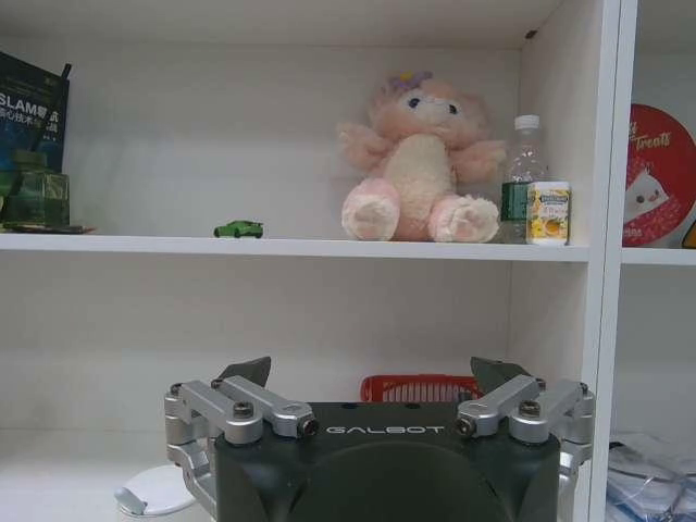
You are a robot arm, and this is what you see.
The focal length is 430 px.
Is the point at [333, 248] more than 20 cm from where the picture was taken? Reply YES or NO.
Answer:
YES
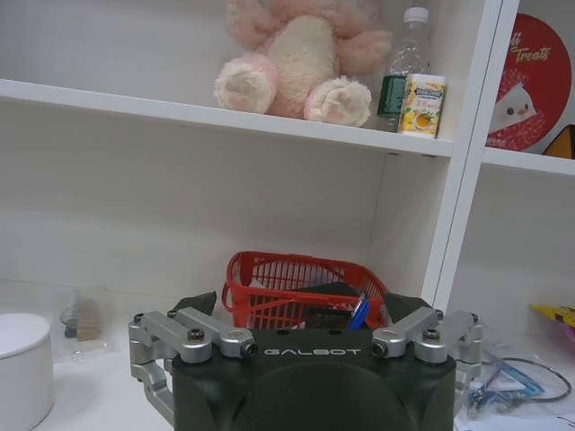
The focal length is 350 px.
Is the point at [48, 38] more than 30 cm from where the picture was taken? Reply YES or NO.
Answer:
YES
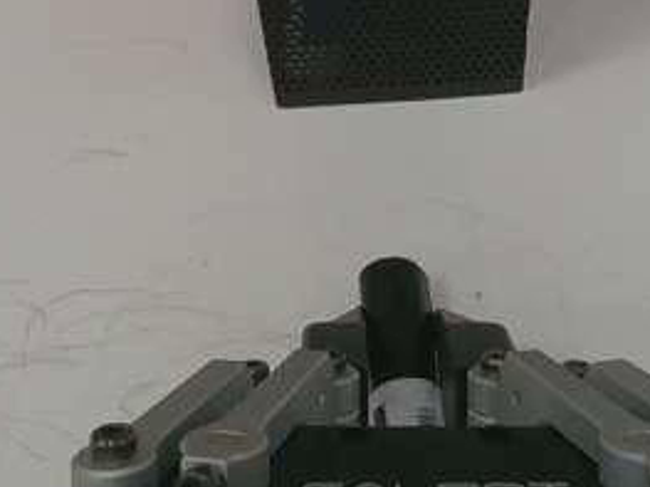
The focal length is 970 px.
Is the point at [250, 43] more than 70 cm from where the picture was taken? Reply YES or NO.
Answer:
NO
